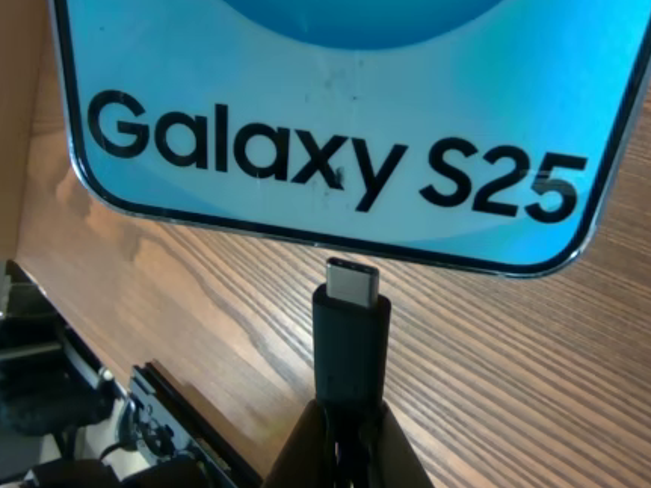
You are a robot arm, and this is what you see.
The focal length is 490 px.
Input: Depth estimate for the point at <200, 191>, please. I need it in mm.
Output: Around 72 mm.
Input: Depth estimate for the point at <366, 333>, please. I need it in mm.
Output: Around 84 mm.
Input: Depth estimate for the point at <204, 417>, please. I need it in mm.
Output: Around 462 mm.
Input: Depth estimate for the point at <358, 101>, please. I need it in mm.
Output: Around 61 mm.
Input: Depth estimate for the point at <104, 395>, please. I need it in mm.
Output: Around 2123 mm.
Input: Depth estimate for the point at <582, 429>, please. I need it in mm.
Output: Around 250 mm.
Input: From the point at <582, 429>, how far is the point at <104, 395> (mm)?
Output: Around 2224 mm.
Input: Can you tell how far the point at <523, 319> is from the camera (mm)?
Output: Around 268 mm.
